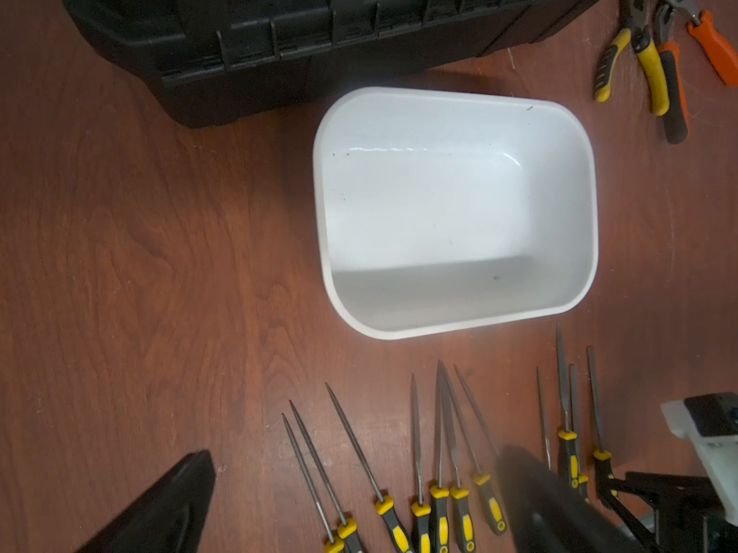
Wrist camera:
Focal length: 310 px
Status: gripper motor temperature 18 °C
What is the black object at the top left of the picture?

It looks like part of a black plastic case or toolbox.

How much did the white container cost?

Can't tell from the photo.

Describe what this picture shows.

A wooden surface seen from above holds an empty white tub, a black case, several thin files with yellow and black handles, and some pliers, with parts of a gripper at the bottom edge.

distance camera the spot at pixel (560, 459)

35.1 centimeters.

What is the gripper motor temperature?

18 °C

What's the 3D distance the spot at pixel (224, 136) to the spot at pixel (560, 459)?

45.5 centimeters.

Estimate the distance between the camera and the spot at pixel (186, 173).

23.7 centimeters.

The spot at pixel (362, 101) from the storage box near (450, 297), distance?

17.5 centimeters.

